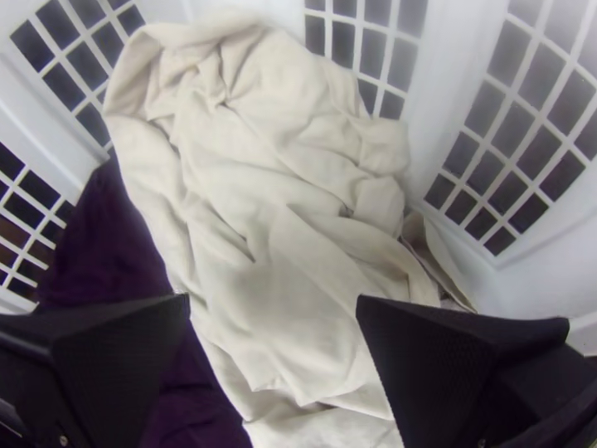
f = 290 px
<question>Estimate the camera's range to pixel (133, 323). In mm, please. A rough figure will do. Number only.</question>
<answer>64</answer>
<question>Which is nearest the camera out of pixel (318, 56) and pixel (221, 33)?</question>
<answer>pixel (221, 33)</answer>
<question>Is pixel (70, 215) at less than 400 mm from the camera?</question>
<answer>Yes.</answer>
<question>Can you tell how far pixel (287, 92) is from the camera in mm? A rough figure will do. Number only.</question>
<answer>161</answer>
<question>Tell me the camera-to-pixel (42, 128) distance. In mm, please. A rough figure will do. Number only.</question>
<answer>121</answer>
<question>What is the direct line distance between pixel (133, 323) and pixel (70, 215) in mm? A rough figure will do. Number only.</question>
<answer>170</answer>
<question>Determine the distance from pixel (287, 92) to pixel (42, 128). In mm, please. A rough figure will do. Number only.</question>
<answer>163</answer>
